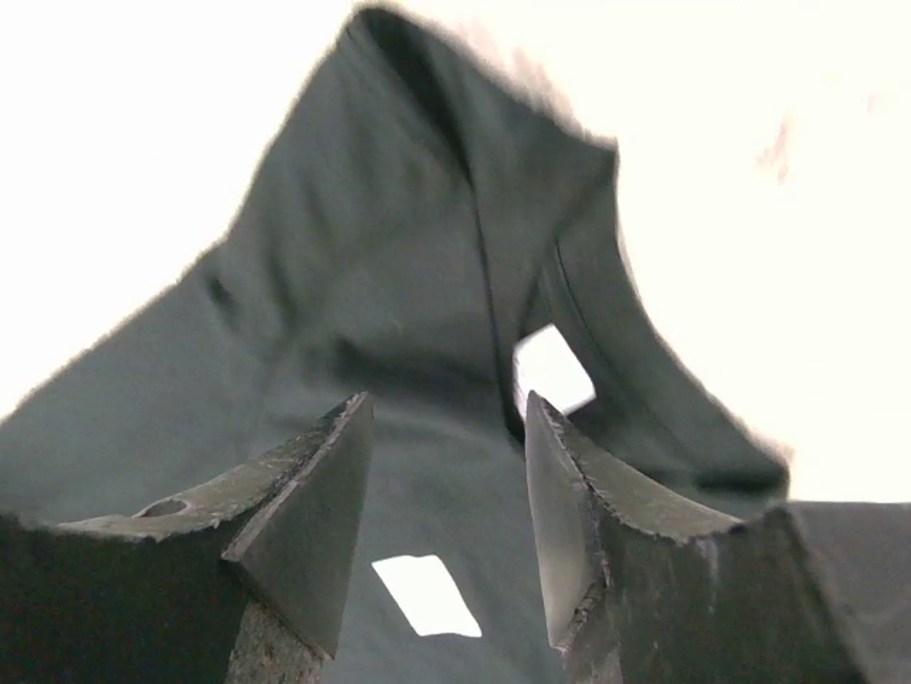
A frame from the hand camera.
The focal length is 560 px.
**Question:** Camera's view: is rightward or leftward the way to push the collar seen at (x=570, y=285) so it ends up touching the white tag seen at (x=420, y=596)? Format: JSON
**Answer:** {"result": "leftward"}

**Question:** Looking from the camera, where would a wedge on the collar seen at (x=570, y=285) stop it from drifting sideways into the white tag seen at (x=420, y=596), right or left? Format: JSON
**Answer:** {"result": "left"}

**Question:** If the photo is revealed on screen with a downward wipe, which of the white tag seen at (x=420, y=596) or the collar seen at (x=570, y=285) shows up first? Format: JSON
**Answer:** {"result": "the collar"}

